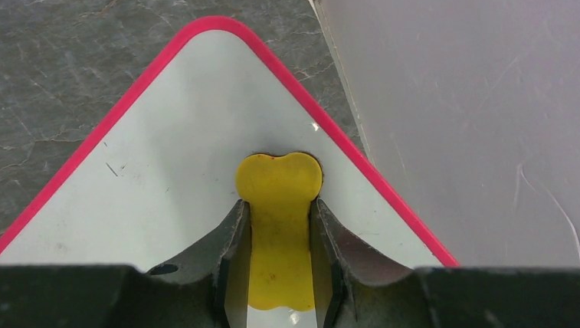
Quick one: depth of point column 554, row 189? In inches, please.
11.5 in
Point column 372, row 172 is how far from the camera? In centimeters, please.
14.1 cm
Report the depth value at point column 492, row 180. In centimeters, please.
33.6 cm
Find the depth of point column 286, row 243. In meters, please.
0.140 m
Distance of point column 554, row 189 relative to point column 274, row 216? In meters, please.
0.284 m
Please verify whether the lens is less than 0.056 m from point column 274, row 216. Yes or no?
No
